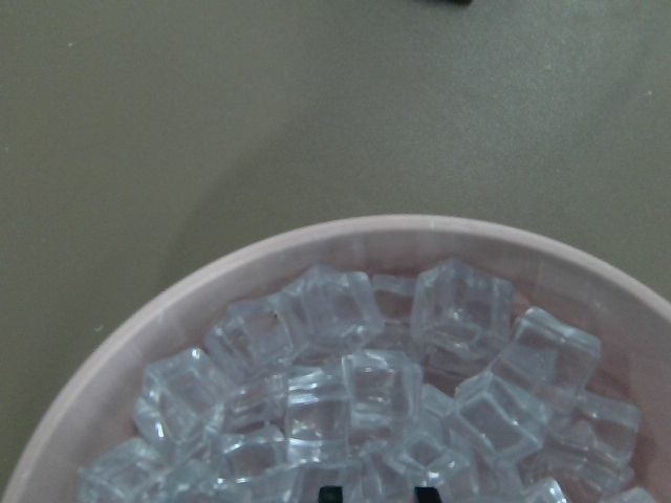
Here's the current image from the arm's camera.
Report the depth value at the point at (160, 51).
214 mm
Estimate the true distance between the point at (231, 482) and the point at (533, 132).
185 mm
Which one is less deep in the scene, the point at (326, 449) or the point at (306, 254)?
the point at (326, 449)
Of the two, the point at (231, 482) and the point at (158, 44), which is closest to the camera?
the point at (231, 482)
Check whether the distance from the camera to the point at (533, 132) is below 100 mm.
nope
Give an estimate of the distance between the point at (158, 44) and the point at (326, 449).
182 mm
